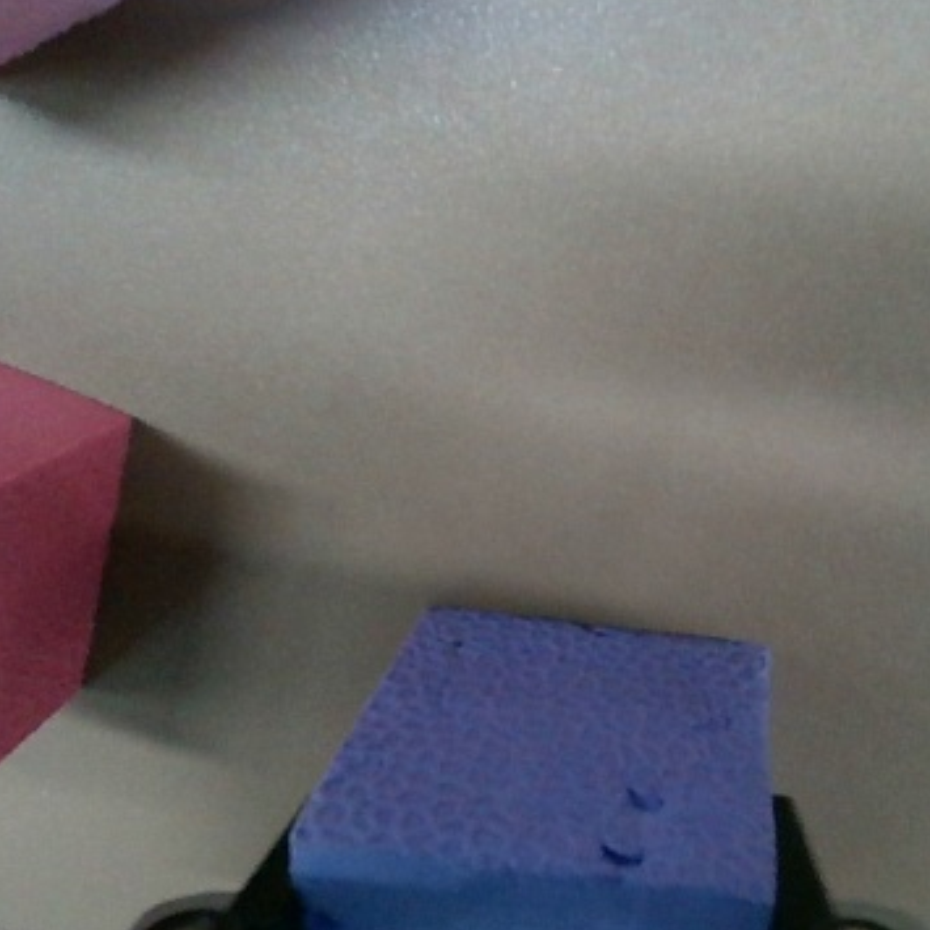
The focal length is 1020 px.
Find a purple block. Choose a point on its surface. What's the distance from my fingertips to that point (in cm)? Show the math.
Where the fingertips would meet: at (549, 874), depth ≈ 16.4 cm
Purple block: at (533, 847), depth ≈ 11.7 cm
Ahead = object depth - fingertip depth = 11.7 - 16.4 = -4.7 cm
Right of the fingertips ≈ 0.1 cm
Down from the fingertips ≈ -2.1 cm
Total distance = √(ahead² + right² + down²) = √((-4.7)² + 0.1² + (-2.1)²) = 5.1 cm
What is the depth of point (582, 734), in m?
0.139
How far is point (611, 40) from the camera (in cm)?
14.1
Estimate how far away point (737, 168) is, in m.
0.145
